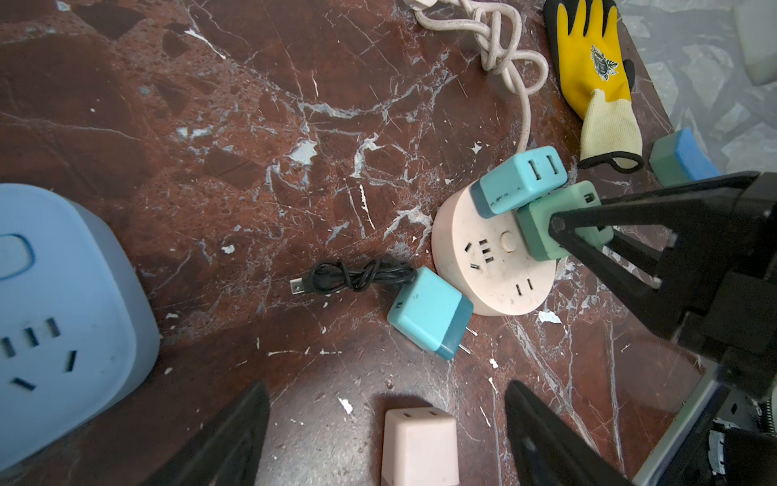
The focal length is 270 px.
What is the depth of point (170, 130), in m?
0.16
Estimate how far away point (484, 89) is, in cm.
27.7
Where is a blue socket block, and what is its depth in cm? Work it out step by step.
Position in the image: (430, 312)
Opposite edges: (413, 342), (453, 287)
Apparent size = √((453 - 413)² + (342 - 287)²) = 68 px
Physical size ≈ 4.2 cm
Distance = focal length · physical size / apparent size = 270 · 4.2 / 68 = 16.7 cm
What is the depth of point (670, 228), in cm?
12.8
